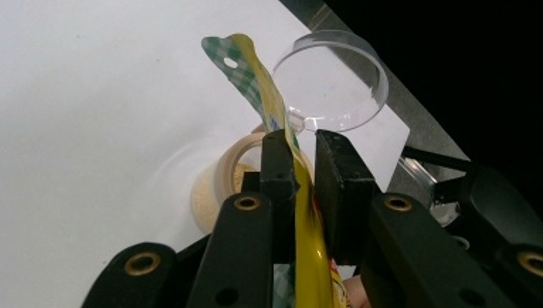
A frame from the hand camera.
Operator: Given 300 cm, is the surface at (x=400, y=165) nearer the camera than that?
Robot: yes
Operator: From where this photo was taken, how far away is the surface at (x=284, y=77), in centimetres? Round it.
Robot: 21 cm
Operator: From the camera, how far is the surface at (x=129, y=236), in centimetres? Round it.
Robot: 26 cm
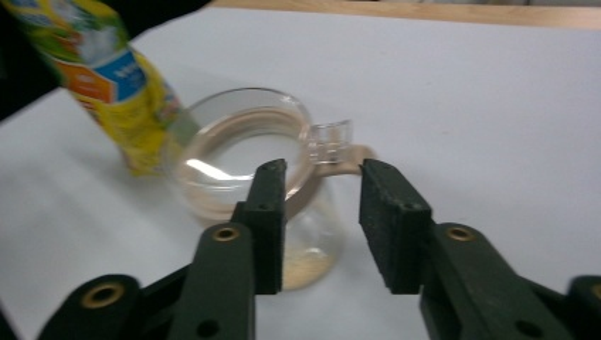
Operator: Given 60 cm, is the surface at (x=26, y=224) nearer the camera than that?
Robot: yes
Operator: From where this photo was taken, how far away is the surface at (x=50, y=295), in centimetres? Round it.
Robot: 24 cm
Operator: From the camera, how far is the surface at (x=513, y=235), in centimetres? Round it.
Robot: 19 cm
